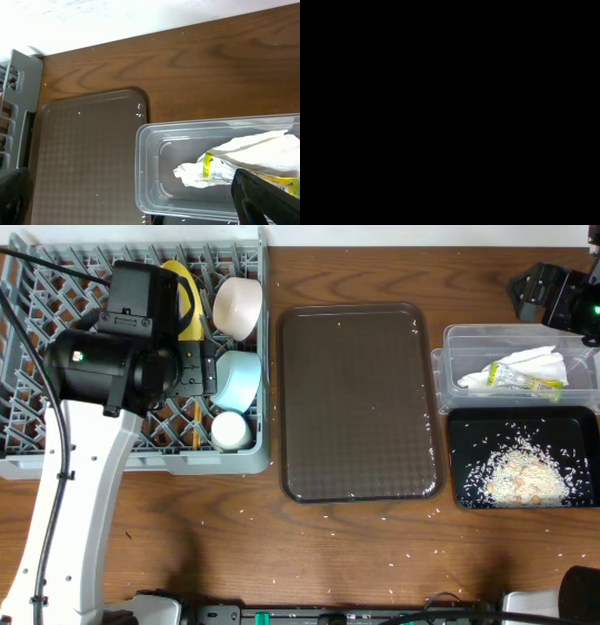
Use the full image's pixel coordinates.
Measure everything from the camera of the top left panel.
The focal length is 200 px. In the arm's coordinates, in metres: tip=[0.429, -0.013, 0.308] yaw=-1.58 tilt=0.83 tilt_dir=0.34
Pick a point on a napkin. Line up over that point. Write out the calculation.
Napkin: pixel (268, 153)
Spot straight below the gripper: (188, 184)
Offset right in the image ≈ 0.128 m
Offset up in the image ≈ 0.048 m
Image right, in the arm's axes = (cos(yaw), sin(yaw)) = (cos(-1.58), sin(-1.58)) = (-0.009, -1.000)
Image up, in the arm's axes = (-sin(yaw), cos(yaw)) = (1.000, -0.009)
Move = offset right * image right + offset up * image up = 0.128 * (-0.009, -1.000) + 0.048 * (1.000, -0.009) = (0.047, -0.128) m
Goal = tip + move = (0.429, -0.013) + (0.047, -0.128) = (0.476, -0.141) m
Length of the move = sqrt(0.047^2 + (-0.128)^2) = 0.136 m
Lined up already (within 0.02 m)? 0.136 >= 0.02, so no
